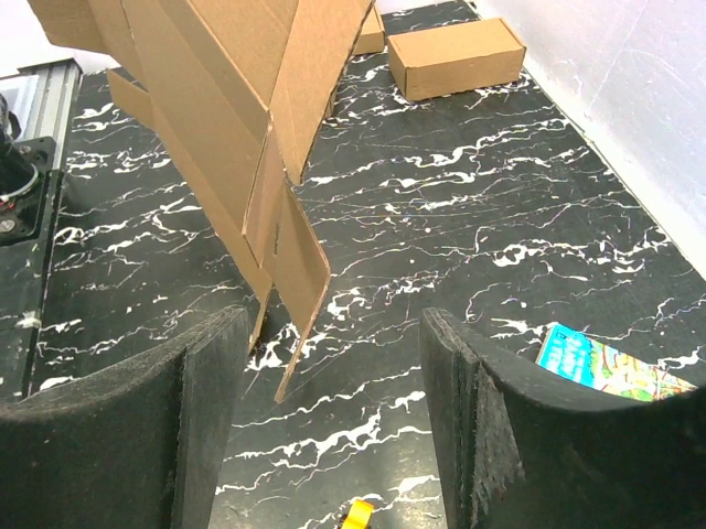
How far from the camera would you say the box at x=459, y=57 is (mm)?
617 millimeters
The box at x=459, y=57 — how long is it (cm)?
19.3 centimeters
